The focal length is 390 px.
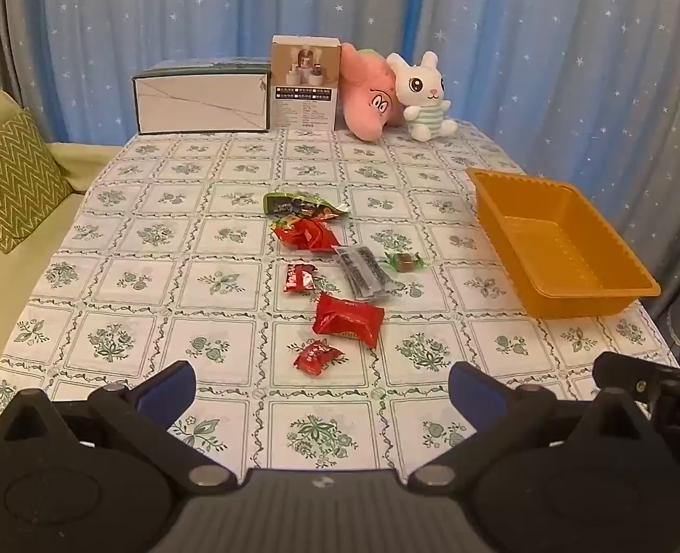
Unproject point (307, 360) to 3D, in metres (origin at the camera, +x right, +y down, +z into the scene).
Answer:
(-0.028, 0.072, 0.327)

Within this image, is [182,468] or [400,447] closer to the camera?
[182,468]

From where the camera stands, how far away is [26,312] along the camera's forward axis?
32.7cm

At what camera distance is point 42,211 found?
3.188 feet

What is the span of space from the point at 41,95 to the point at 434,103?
136.1 centimetres

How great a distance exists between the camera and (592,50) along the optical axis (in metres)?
0.74

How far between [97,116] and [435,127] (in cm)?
113.5

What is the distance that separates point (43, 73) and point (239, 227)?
124.4cm

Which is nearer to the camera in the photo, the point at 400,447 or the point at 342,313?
the point at 400,447

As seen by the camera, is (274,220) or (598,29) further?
(598,29)

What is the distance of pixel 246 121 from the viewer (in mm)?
702

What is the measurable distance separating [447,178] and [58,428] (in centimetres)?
66.2

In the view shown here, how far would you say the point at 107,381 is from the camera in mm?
293

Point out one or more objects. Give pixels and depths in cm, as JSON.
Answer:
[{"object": "grey sachet", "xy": [362, 272], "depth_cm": 40.7}, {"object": "green-wrapped candy", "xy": [404, 260], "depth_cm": 44.5}, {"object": "small red candy", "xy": [317, 356], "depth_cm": 32.7}, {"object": "pink plush", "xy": [369, 99], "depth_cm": 71.9}, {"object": "empty orange tray", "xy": [644, 288], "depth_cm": 36.7}, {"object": "green packet", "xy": [303, 202], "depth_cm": 49.0}]

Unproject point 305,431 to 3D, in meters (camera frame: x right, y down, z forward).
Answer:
(-0.027, 0.123, 0.291)

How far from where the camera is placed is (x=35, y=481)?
0.147 ft

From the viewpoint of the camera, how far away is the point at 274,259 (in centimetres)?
44.1

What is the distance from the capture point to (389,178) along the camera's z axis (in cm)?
61.8
